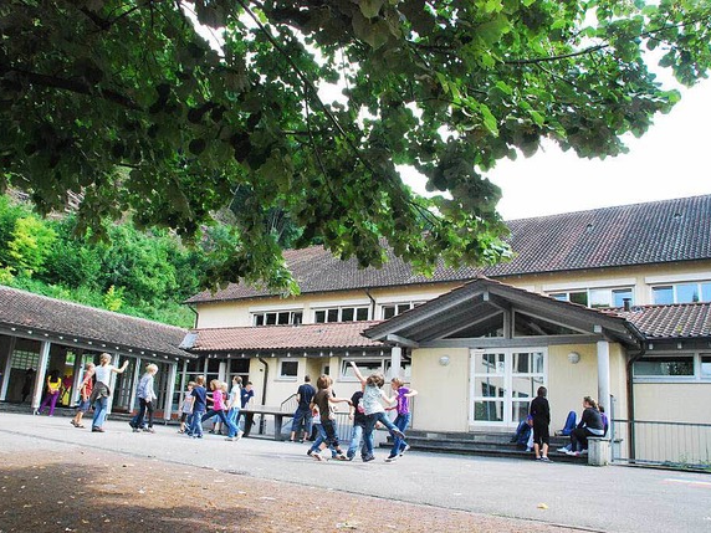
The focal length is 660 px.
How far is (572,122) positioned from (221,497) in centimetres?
466

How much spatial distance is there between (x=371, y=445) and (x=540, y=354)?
7687 mm

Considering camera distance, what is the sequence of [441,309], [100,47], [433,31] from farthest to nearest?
[441,309], [100,47], [433,31]

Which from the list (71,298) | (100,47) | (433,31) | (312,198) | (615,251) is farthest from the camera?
(71,298)

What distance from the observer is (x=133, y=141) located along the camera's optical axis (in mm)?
6012

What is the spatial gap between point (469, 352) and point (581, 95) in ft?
46.4

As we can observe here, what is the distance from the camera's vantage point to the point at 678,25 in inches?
229

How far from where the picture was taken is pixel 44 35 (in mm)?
5526

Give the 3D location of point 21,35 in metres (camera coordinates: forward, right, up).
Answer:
(5.32, -2.72, 1.88)

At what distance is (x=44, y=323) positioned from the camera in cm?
2478

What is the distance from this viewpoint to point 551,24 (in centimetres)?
530

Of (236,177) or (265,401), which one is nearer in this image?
(236,177)

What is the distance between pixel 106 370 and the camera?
15.0 meters

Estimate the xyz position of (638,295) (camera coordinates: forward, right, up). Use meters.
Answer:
(22.62, 9.70, -0.98)

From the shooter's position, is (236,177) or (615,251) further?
(615,251)

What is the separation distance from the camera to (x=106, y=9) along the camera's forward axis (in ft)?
19.3

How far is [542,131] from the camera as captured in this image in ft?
15.7

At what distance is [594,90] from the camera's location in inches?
217

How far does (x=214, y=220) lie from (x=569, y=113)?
468 centimetres

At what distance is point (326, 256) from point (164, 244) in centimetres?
2632

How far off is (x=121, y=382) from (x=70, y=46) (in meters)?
29.0

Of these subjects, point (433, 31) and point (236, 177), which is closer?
point (433, 31)

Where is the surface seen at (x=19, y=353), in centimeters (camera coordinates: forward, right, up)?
(3003, -1545, -400)
